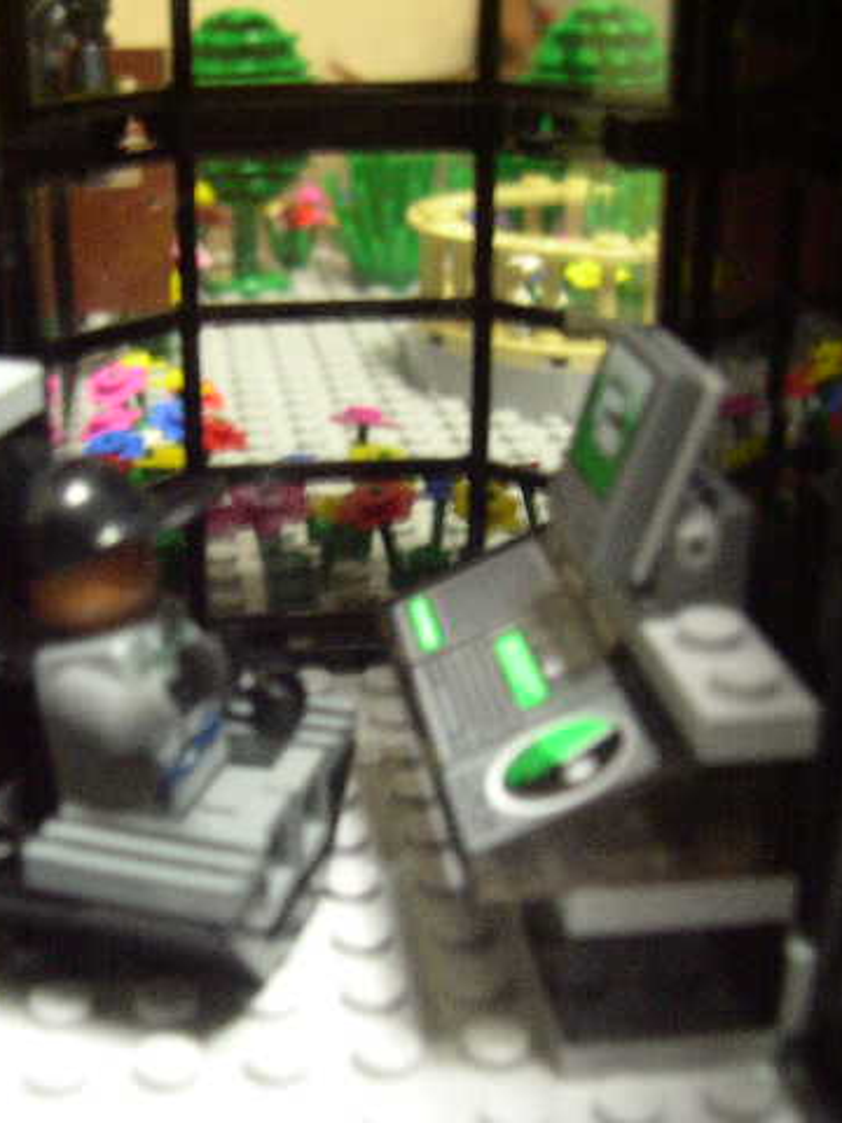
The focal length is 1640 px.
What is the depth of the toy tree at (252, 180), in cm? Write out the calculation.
Edges: (252, 10), (252, 296)
Real size ≈ 6.3 cm
Size in the image = 296 − 10 = 286 px
Distance = focal length × real size / size in the image = 1640 × 6.3 / 286 = 36.1 cm
